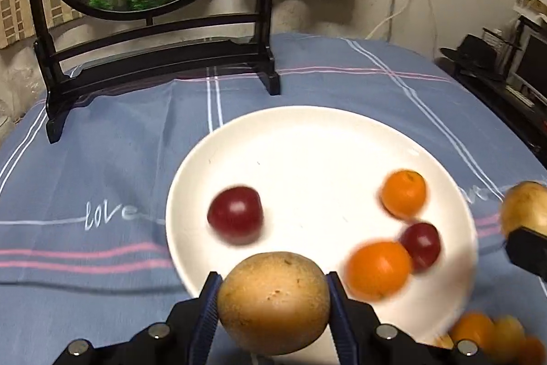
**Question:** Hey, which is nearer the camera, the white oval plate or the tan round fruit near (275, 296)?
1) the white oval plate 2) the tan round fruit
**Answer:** 2

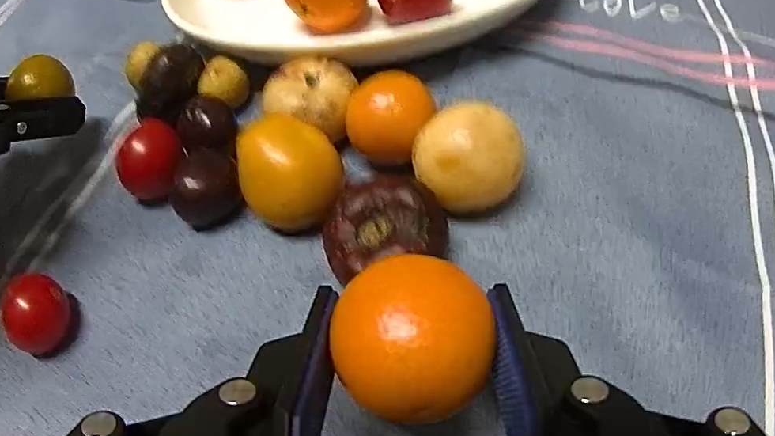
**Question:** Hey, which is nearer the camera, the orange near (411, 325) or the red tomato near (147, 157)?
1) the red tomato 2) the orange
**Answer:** 2

